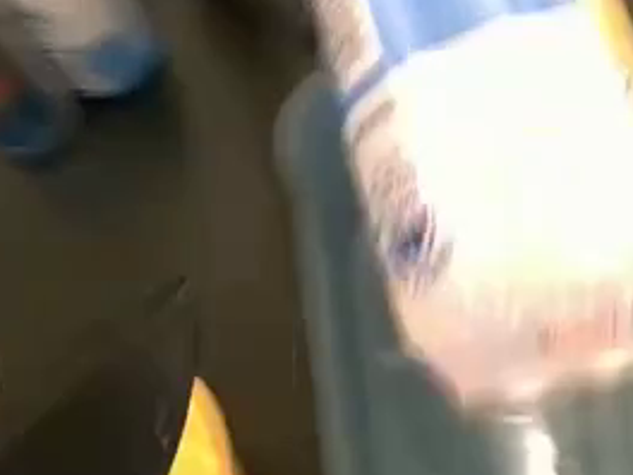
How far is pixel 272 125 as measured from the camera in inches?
18.90

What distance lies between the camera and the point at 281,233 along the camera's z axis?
452 mm

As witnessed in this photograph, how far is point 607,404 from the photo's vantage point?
1.287ft

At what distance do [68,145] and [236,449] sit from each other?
0.214 metres

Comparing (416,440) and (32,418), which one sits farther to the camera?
(416,440)

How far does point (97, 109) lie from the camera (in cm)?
49.9

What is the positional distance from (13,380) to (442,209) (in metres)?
0.080

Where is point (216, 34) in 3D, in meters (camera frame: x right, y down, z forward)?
(-0.064, -0.133, 0.511)

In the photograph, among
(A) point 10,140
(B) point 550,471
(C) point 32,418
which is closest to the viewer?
(C) point 32,418

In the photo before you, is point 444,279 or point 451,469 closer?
point 444,279

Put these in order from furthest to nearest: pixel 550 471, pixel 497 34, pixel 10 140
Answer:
pixel 10 140 > pixel 550 471 > pixel 497 34

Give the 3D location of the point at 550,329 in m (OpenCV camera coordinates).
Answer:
(0.040, 0.015, 0.131)

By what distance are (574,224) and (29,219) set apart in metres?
0.406

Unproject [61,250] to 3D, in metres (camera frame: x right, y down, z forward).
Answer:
(-0.145, 0.006, 0.465)

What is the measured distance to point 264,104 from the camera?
0.487 meters

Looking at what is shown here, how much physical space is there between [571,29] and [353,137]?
0.046m

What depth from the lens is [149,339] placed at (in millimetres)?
91

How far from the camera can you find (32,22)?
0.415 meters

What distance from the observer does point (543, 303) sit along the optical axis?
0.129 m

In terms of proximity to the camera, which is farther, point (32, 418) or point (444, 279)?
point (444, 279)

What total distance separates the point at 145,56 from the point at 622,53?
392 millimetres

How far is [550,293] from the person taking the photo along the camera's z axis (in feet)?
0.420
